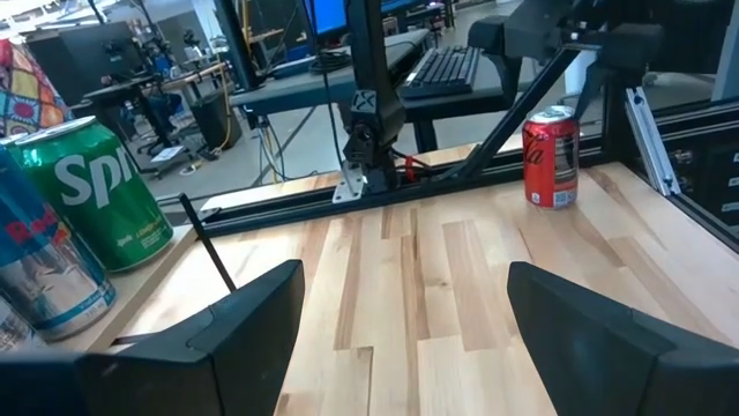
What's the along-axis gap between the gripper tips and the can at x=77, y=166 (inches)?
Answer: 6.8
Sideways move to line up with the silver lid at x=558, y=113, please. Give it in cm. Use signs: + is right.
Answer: +21.1
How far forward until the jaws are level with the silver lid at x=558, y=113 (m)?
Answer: 0.363
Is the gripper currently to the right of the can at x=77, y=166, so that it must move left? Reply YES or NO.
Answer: YES.
